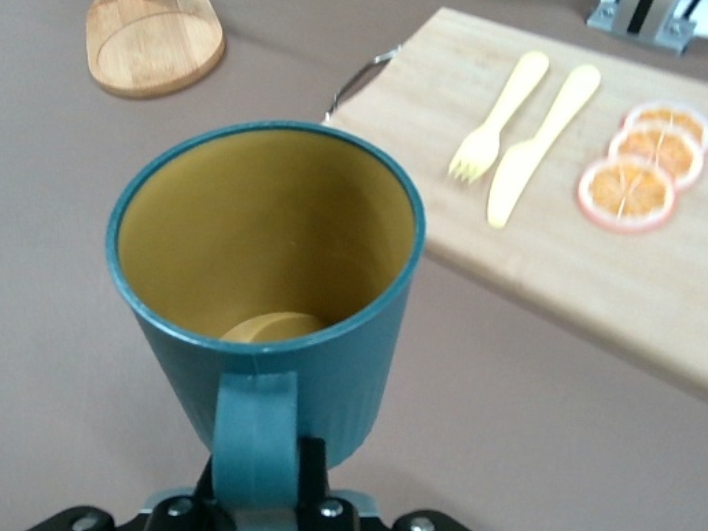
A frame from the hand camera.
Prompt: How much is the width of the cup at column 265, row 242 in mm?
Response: Around 69 mm, I'd say.

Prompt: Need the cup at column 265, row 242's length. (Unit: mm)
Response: It measures roughly 110 mm.

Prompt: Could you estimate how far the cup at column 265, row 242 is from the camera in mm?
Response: 196 mm, roughly.

